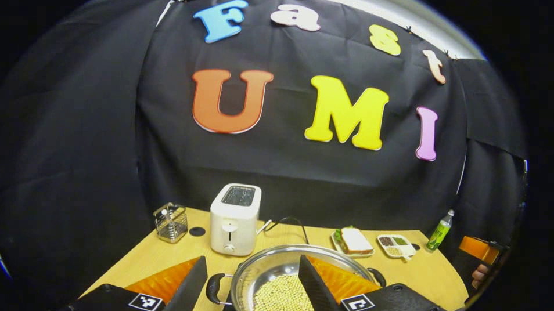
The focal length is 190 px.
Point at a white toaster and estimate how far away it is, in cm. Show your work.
Position in the image: (235, 206)
Endpoints: (210, 216), (256, 222)
Span in pixels = √((256 - 210)² + (222 - 216)²) = 46 px
True span ≈ 11.6 cm
Distance = focal length · true span / span in pixels = 190 · 11.6 / 46 = 47.9 cm
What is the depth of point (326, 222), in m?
0.785
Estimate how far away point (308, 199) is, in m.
0.757
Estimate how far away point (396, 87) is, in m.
0.564
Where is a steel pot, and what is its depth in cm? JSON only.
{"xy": [274, 263], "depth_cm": 34.7}
